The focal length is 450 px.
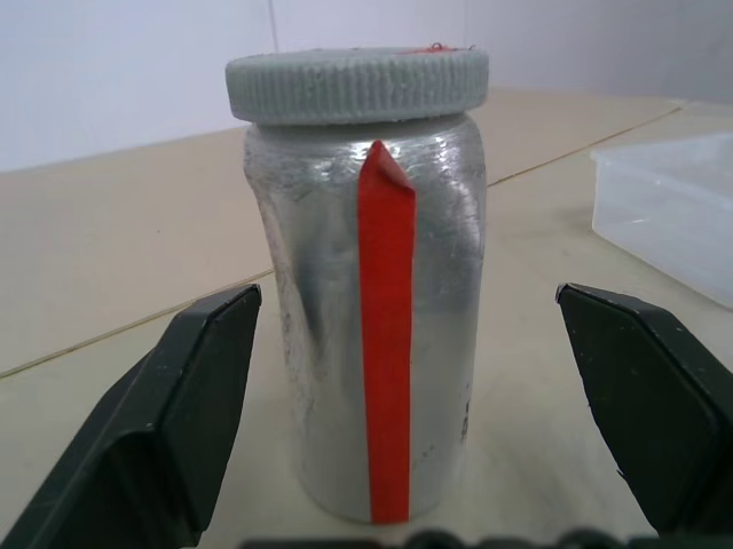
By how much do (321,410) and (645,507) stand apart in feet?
0.204

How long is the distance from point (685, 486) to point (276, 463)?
9.5cm

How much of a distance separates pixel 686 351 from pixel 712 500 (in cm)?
2.0

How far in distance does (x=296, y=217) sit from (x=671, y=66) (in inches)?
41.79

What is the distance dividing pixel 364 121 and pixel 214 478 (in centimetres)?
6.3

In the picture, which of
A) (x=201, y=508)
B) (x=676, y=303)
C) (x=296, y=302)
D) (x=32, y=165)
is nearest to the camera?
(x=201, y=508)

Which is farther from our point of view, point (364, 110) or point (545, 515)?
point (545, 515)

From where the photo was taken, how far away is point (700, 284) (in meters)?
0.194

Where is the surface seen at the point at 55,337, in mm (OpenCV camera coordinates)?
(-131, 26, 188)

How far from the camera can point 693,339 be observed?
0.229ft

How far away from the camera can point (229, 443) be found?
0.082 meters

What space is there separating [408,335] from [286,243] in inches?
1.12

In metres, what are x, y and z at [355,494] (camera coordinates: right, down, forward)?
(-0.002, 0.052, 0.106)

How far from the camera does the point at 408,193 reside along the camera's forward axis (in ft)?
0.237

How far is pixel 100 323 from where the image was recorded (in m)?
0.196

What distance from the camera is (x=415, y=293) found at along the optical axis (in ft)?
0.267

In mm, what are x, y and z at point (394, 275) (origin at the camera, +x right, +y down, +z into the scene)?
(5, 0, 78)

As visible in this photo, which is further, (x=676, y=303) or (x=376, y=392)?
(x=676, y=303)

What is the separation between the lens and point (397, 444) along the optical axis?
0.099 meters

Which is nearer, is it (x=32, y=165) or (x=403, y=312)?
(x=403, y=312)

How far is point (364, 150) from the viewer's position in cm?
7.1

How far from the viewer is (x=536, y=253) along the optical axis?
232mm

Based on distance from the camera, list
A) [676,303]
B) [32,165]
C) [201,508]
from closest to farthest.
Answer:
[201,508], [676,303], [32,165]
